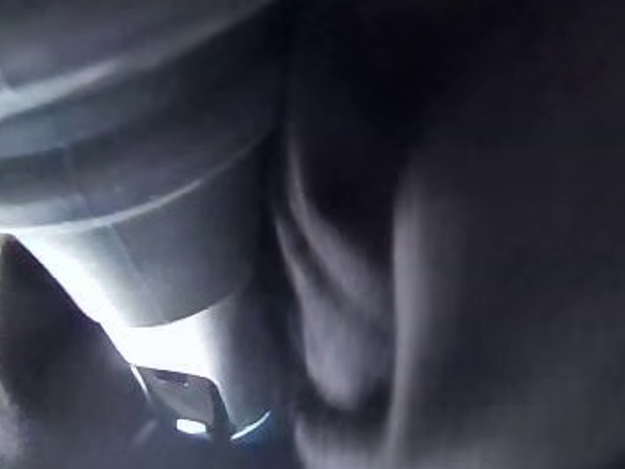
**Question:** Compute the depth of the surface at (x=448, y=397) in camera coordinates.
**Answer:** 0.070 m

**Question:** How far would I have to move to get from the surface at (x=532, y=319) to the surface at (x=602, y=98) in a straight line?
**Answer:** 0.027 m

**Question:** The surface at (x=500, y=461) and the surface at (x=611, y=415): distance?
**Answer:** 0.015 m

**Question:** Distance between the surface at (x=448, y=397) and the surface at (x=183, y=80) please
**Answer:** 0.052 m

